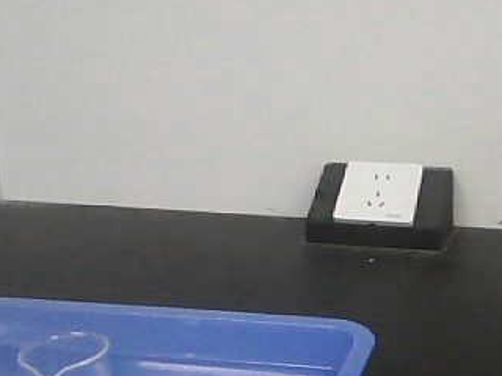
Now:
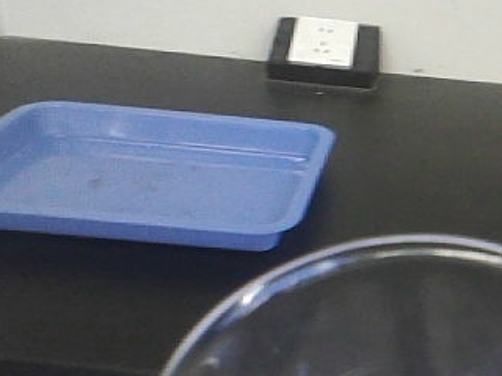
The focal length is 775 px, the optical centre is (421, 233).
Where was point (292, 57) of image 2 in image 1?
[339, 213]
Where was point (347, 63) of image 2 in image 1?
[409, 218]
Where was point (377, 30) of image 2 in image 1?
[448, 173]
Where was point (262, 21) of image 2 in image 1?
[305, 168]
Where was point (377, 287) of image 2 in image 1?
out of view
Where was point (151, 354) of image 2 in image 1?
out of view
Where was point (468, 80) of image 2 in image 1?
out of view
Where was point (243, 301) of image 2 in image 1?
out of view
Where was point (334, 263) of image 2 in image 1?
out of view
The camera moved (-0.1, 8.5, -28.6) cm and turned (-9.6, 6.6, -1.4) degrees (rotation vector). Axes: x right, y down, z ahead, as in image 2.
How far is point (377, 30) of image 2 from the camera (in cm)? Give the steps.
In image 1: (448, 173)
Lens distortion: small
With the camera's turn undone = (448, 173) rotated by (9.6, -6.6, 1.4) degrees = (361, 39)
Disparity in x = 361 - 377 = -16 px
Pixels from centre = 361 - 421 = -60 px
Depth = (focal length * move right - pixels from centre * move ahead) / disparity = (775 * (-0.1) - (-60) * (-28.6)) / (-16) = (-77.5 - 1716) / (-16) = -1793.5 / (-16) = 112.1 cm
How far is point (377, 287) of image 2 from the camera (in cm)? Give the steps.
In image 1: out of view, so can't triangulate
Depth by eye ~ 11.8 cm
